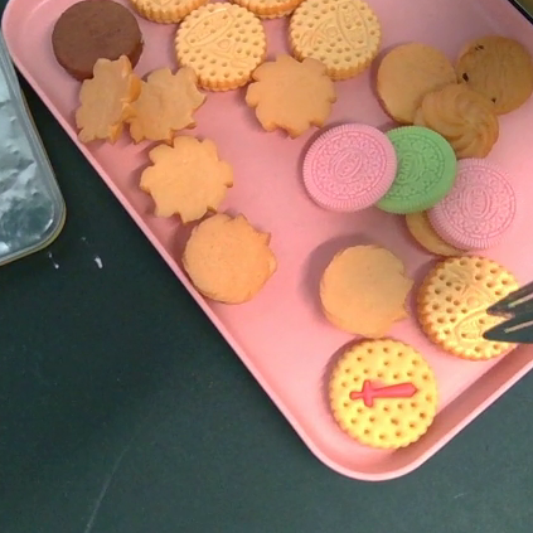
Which side edge of the image, right or left, would the green cookie at pixel (426, 166) reach if pushed sideways along the longest route out?
1. left
2. right
1
Suppose this photo were printed on window glass so it reads correctly from indoors. Seen from indoors, is the orange cookie at pixel (229, 261) to the right or left of the green cookie at pixel (426, 166)?
1. left
2. right
1
Is the pink cookie at pixel (348, 163) closer to the image's right edge than to its left edge?
1. yes
2. no
1
If the pink cookie at pixel (348, 163) and the orange cookie at pixel (229, 261) traded places, would the pink cookie at pixel (348, 163) end up to the left or right of the orange cookie at pixel (229, 261)?
1. right
2. left
2
